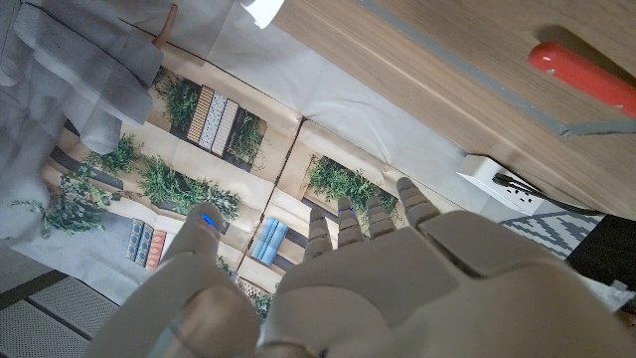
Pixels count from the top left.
[INFO] point 556,42 depth (from camera) (cm): 13.5
[INFO] point 394,204 depth (from camera) (cm): 51.8
[INFO] point 567,65 depth (from camera) (cm): 13.4
[INFO] point 138,204 depth (from camera) (cm): 58.1
[INFO] point 65,174 depth (from camera) (cm): 54.9
[INFO] point 445,119 depth (from camera) (cm): 38.4
